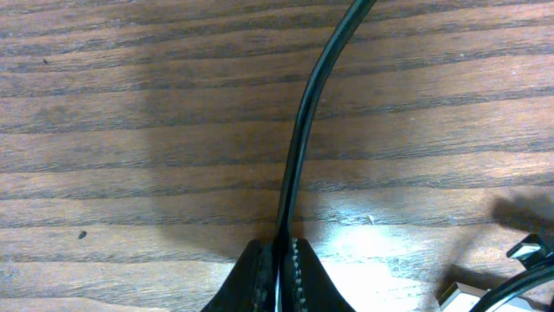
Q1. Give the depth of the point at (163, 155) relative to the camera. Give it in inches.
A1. 3.5 inches

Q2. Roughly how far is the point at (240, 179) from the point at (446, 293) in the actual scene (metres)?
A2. 0.084 metres

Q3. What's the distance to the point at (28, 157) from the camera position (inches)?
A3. 3.5 inches

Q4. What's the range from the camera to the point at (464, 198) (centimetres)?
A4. 9.1 centimetres

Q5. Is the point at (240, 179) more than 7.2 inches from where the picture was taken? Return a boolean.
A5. false

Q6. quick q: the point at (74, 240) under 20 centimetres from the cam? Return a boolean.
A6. true

